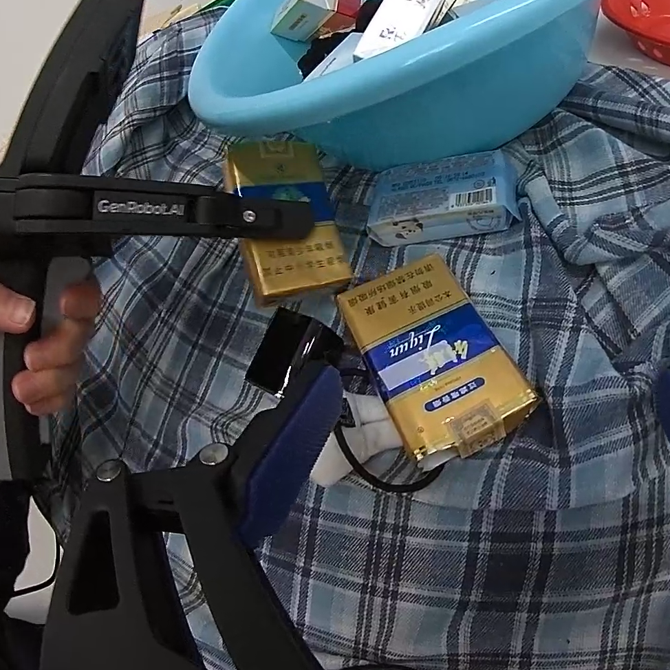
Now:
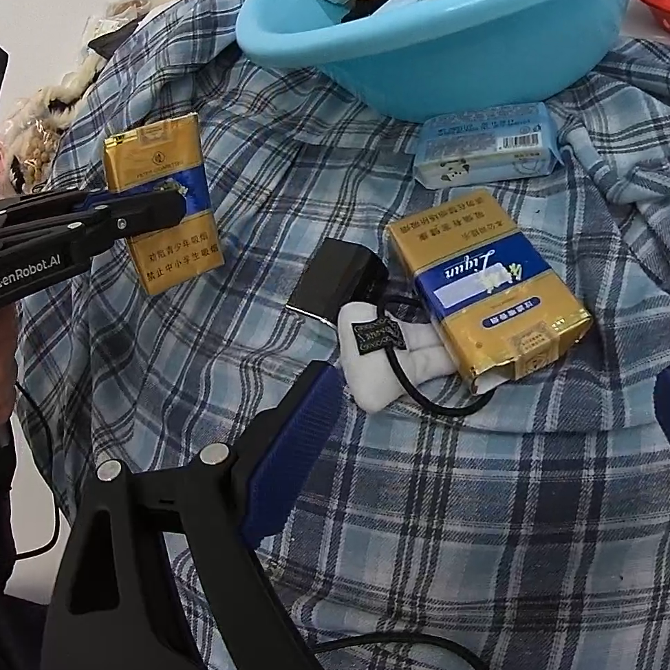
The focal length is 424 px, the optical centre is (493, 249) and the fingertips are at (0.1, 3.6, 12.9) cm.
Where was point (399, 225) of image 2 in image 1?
[348, 296]
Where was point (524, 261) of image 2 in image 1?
[470, 337]
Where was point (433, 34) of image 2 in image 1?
[380, 97]
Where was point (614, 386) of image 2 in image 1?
[563, 464]
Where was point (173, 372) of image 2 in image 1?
[153, 426]
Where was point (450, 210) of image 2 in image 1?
[399, 280]
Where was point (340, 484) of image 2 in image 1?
[305, 544]
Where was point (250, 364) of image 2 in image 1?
[218, 427]
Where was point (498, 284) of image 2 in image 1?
[442, 363]
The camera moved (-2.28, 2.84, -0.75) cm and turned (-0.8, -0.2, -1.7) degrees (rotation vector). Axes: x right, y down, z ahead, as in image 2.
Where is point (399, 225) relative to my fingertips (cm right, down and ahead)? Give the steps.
Same point in image 1: (348, 296)
Lens distortion: small
Corrected for the turn = (348, 296) rotated by (0.8, 0.2, 1.7) degrees = (349, 286)
Disparity in y = 286 − 225 = 61 px
Pixels from centre = 286 − 249 = 37 px
Depth = (focal length × move down − pixels from centre × move ahead) ÷ disparity = (424 × 2.84 − 37 × (-0.75)) ÷ 61 = (1204.16 − (-27.75)) ÷ 61 = 1231.91 ÷ 61 = 20.2 cm
Right of the camera = (x − centre x) × depth ÷ focal length = (399 − 493) × 20.2 ÷ 424 = -4.5 cm
Down from the camera = (y − centre y) × depth ÷ focal length = (225 − 249) × 20.2 ÷ 424 = -1.1 cm
Offset = (right, down, depth) − fingertips = (-4.5, -1.1, 20.2) − (0.1, 3.6, 12.9) = (-4.6, -4.7, 7.3) cm
If I closed now, would that point be between the fingertips? no
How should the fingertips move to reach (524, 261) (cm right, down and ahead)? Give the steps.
Same point in image 1: (470, 337)
Lens distortion: small
Corrected for the turn = (470, 337) rotated by (0.8, 0.2, 1.7) degrees = (469, 330)
Disparity in y = 330 − 261 = 69 px
Pixels from centre = 330 − 249 = 81 px
Depth = (focal length × move down − pixels from centre × move ahead) ÷ disparity = (424 × 2.84 − 81 × (-0.75)) ÷ 69 = (1204.16 − (-60.75)) ÷ 69 = 1264.91 ÷ 69 = 18.3 cm
Right of the camera = (x − centre x) × depth ÷ focal length = (524 − 493) × 18.3 ÷ 424 = 1.3 cm
Down from the camera = (y − centre y) × depth ÷ focal length = (261 − 249) × 18.3 ÷ 424 = 0.5 cm
Offset = (right, down, depth) − fingertips = (1.3, 0.5, 18.3) − (0.1, 3.6, 12.9) = (1.2, -3.1, 5.4) cm
If I closed now, would that point be between the fingertips? no
